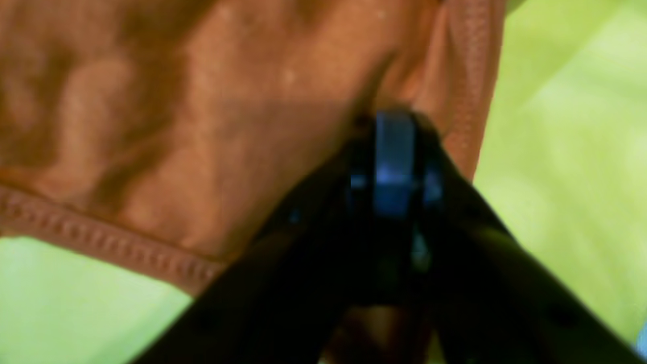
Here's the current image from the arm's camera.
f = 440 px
- Please tell me the depth of the spot at (113, 83) as seen from the camera. Measure in cm. Roughly is fine.
= 12
- what is distance between the spot at (392, 75) and the spot at (158, 321)
Measure in cm. Roughly is fine.
= 9
- Find the depth of the spot at (158, 321). Measure in cm. Roughly is fine.
= 12
